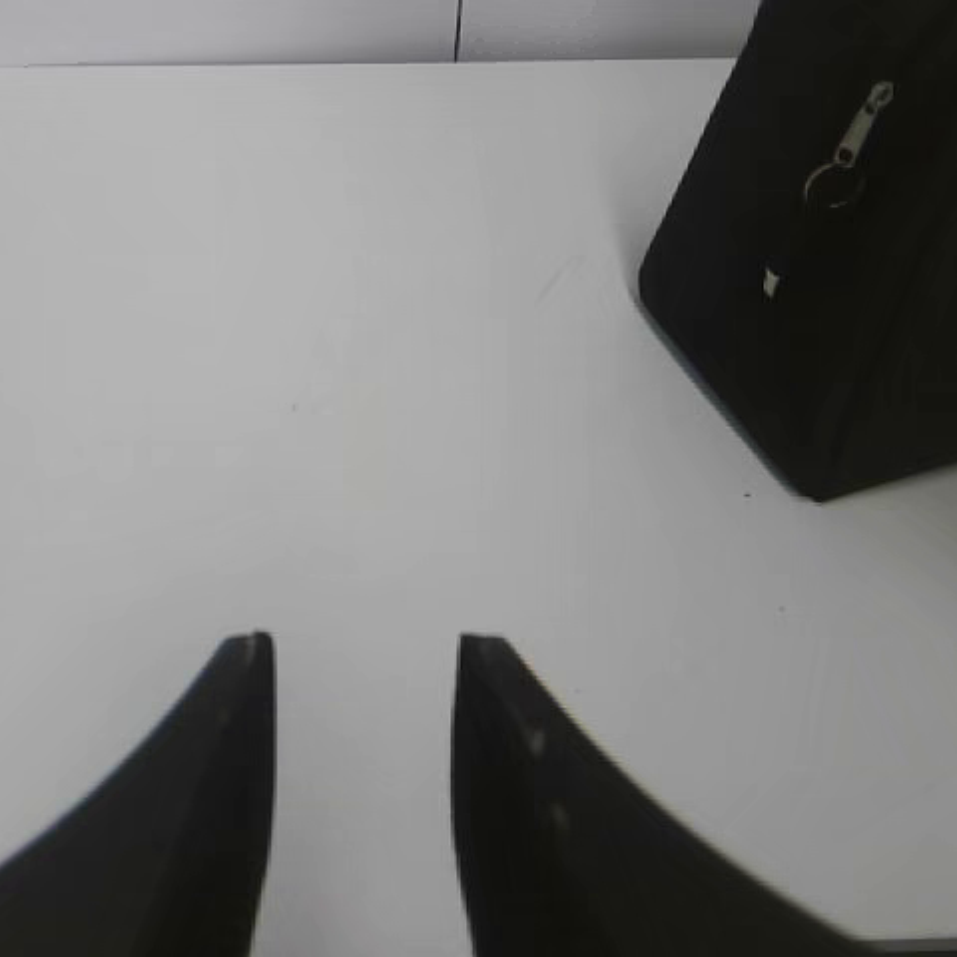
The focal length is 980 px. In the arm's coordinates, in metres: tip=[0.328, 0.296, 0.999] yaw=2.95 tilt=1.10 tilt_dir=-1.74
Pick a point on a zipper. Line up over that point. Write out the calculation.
Zipper: pixel (858, 138)
Spot straight below the gripper: below the picture
Gap right in the picture ≈ 0.184 m
Gap up in the picture ≈ 0.280 m
Picture right, in the arm's axes = (cos(yaw), sin(yaw)) = (cos(2.95), sin(2.95)) = (-0.982, 0.190)
Picture up, in the arm's axes = (-sin(yaw), cos(yaw)) = (-0.190, -0.982)
Move = gap right * picture right + gap up * picture up = 0.184 * (-0.982, 0.190) + 0.280 * (-0.190, -0.982) = (-0.234, -0.240) m
New position = tip + move = (0.328, 0.296) + (-0.234, -0.240) = (0.094, 0.056) m
Length of the move = sqrt((-0.234)^2 + (-0.240)^2) = 0.335 m
Lined up before the move (within 0.02 m)? 0.335 >= 0.02, so no
